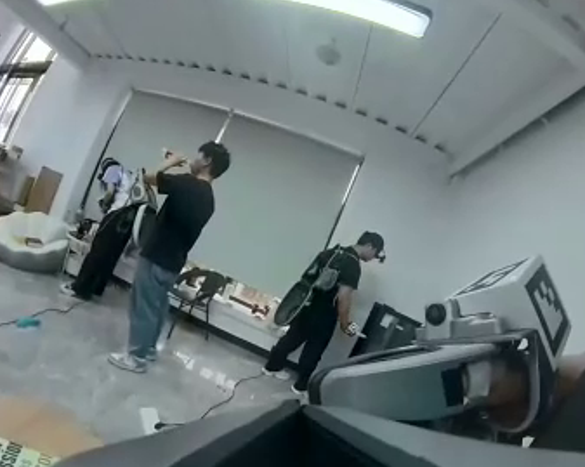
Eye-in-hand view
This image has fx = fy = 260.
Which is closer to the camera if you compare point (200, 63) and point (471, 78)?
Point (471, 78).
Measure how far point (492, 72) and point (471, 78) are from each other. Measure in meters.
0.19 m.
what is distance of point (308, 337) to the camera
Measure in meters.
2.26 m.
Of point (492, 72) and point (129, 214), which one is farther from the camera?
Point (129, 214).
